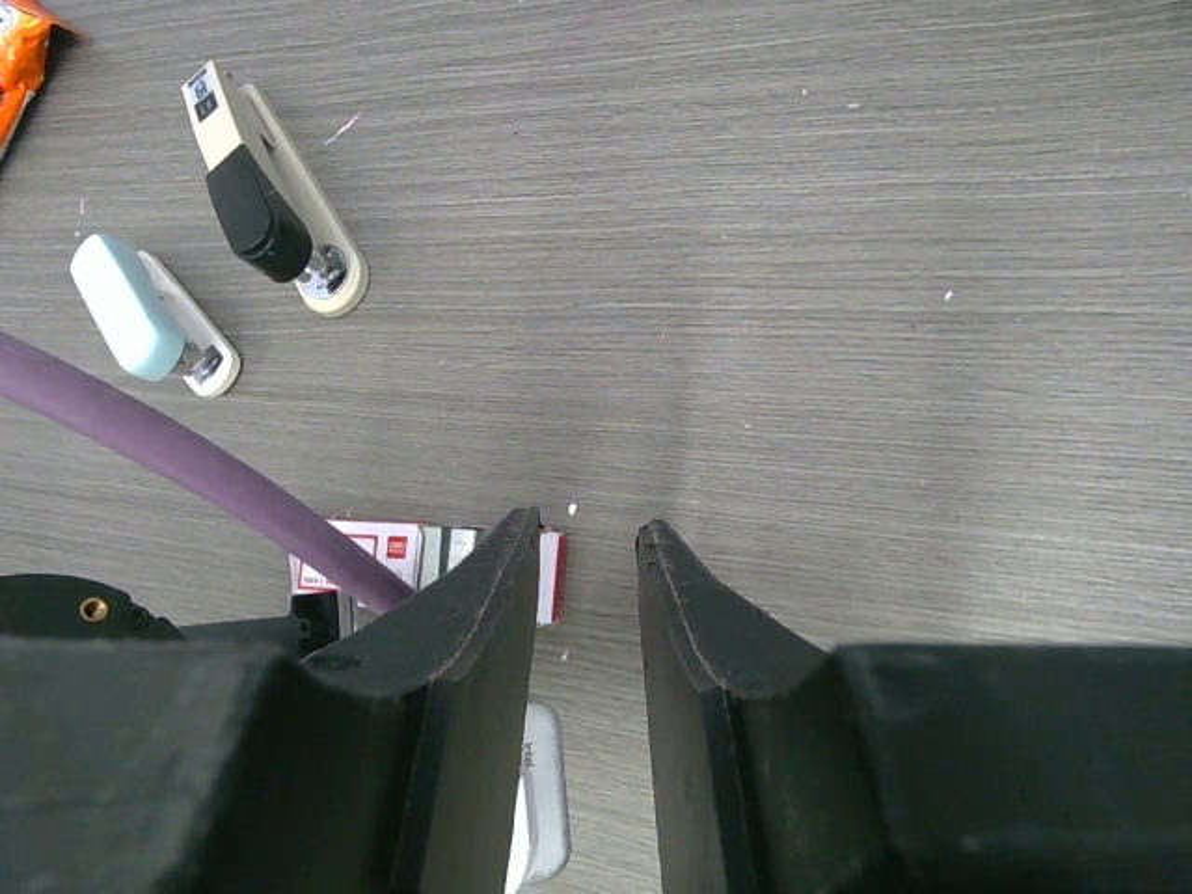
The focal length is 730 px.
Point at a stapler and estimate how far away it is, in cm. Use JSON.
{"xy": [284, 228], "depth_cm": 31.6}
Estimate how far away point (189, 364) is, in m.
0.36
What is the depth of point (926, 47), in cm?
29.5
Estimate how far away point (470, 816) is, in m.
0.07
